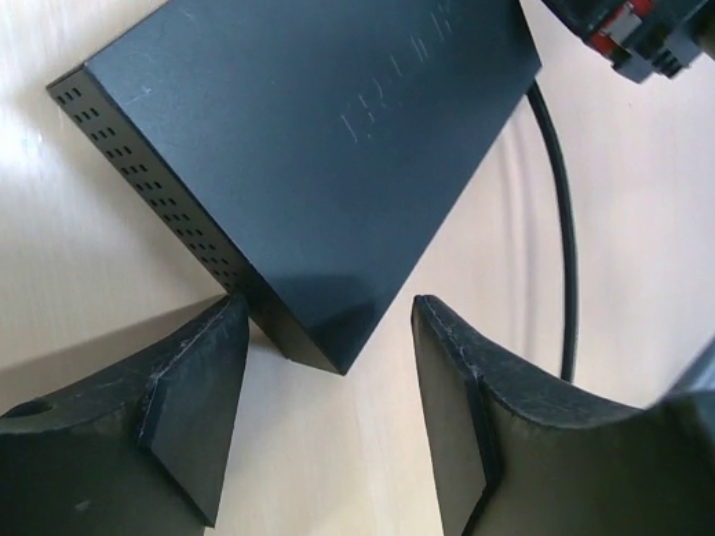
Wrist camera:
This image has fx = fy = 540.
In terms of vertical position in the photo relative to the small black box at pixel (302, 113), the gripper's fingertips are further down.
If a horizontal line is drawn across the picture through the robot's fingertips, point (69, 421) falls below it.
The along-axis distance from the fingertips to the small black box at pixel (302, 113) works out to 2.9 centimeters.
